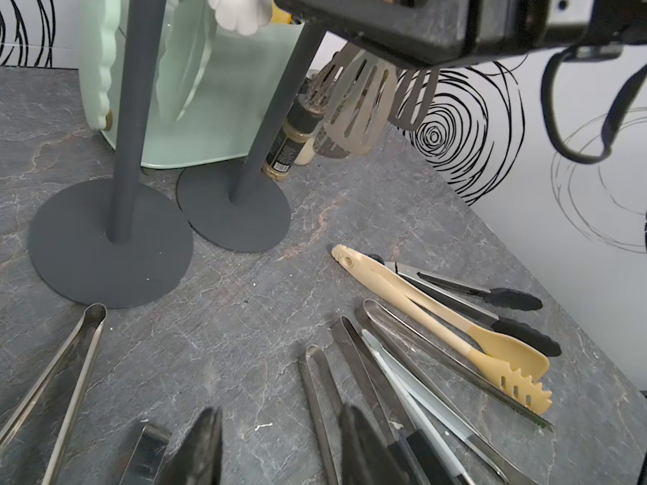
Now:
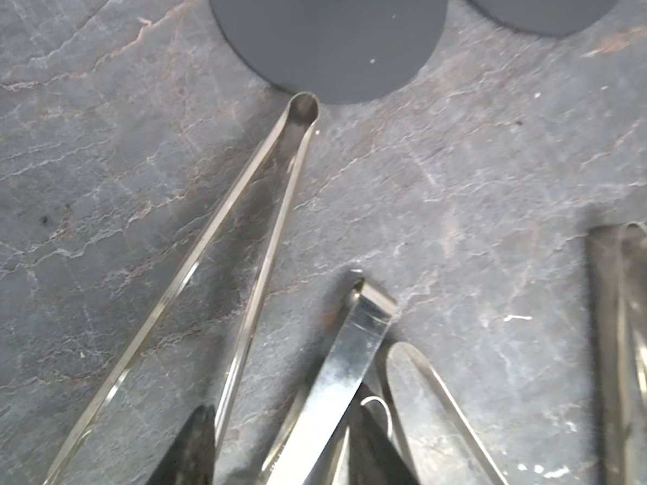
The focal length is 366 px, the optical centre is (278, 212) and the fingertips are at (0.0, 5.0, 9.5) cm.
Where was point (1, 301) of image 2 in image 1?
out of view
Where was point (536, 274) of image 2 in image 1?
[270, 392]
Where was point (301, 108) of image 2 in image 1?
[94, 314]
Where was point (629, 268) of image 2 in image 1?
[317, 373]
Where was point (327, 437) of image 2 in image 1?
out of view
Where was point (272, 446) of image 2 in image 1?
out of view
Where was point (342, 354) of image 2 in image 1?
out of view
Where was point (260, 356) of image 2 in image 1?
out of view
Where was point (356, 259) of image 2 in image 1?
[143, 412]
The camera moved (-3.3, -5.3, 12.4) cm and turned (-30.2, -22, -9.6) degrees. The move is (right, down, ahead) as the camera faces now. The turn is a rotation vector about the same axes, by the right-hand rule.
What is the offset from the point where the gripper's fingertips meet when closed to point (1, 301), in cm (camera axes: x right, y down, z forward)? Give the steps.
In image 1: out of view, so can't triangulate
Estimated depth ≈ 16.7 cm
Right of the camera ≈ -12.7 cm
Down from the camera ≈ 3.8 cm
From the fingertips = (right, down, depth) - fingertips = (-12.7, 3.8, 16.7) - (0.0, 5.0, 9.5) = (-12.7, -1.2, 7.2) cm
Between the fingers? no
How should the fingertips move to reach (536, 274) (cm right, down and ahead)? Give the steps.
In image 1: (270, 392)
Lens distortion: small
With the camera's turn undone = (270, 392) rotated by (30.2, 22, 9.6) degrees = (399, 197)
Disparity in x = 399 - 536 = -137 px
Pixels from centre = 399 - 278 = 121 px
Depth = (focal length · move right - pixels from centre · move ahead) / disparity = (366 · (-3.3) - 121 · 12.4) / (-137) = (-1207.8 - 1500.4) / (-137) = -2708.2 / (-137) = 19.8 cm
Right of the camera ≈ 14.0 cm
Down from the camera ≈ 3.1 cm
From the fingertips = (right, down, depth) - fingertips = (14.0, 3.1, 19.8) - (0.0, 5.0, 9.5) = (14.0, -1.9, 10.3) cm
Between the fingers? no
